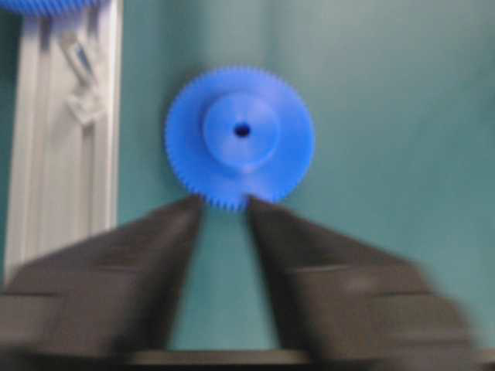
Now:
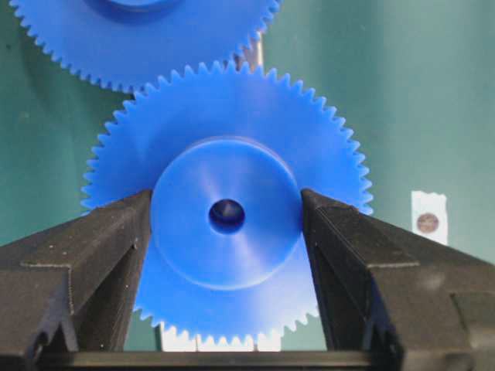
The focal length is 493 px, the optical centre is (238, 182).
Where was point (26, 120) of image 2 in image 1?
out of view
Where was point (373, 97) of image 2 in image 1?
[198, 41]
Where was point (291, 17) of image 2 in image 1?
out of view
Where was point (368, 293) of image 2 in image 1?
on the gripper
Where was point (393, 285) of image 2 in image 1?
on the gripper
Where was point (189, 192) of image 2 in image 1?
out of view
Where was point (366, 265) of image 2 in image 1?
on the gripper
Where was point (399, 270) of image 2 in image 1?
on the gripper
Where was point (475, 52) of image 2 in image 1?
[267, 20]
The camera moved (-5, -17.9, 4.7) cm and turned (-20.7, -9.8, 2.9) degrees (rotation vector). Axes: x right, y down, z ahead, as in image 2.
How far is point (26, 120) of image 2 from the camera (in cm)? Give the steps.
Match in image 1: out of view, so can't triangulate
Depth ≈ 27.1 cm
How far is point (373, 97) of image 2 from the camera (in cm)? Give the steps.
Match in image 1: (198, 41)
Lens distortion: small
Corrected for the turn = (198, 41) rotated by (20.7, 9.8, -2.9) degrees = (270, -185)
Disparity in y = -185 - 97 = -282 px
Pixels from centre = -185 - 182 = -367 px
Depth = (focal length × move down - pixels from centre × move ahead) / disparity = (493 × (-17.9) - (-367) × 4.7) / (-282) = (-8824.7 - (-1724.9)) / (-282) = -7099.8 / (-282) = 25.2 cm
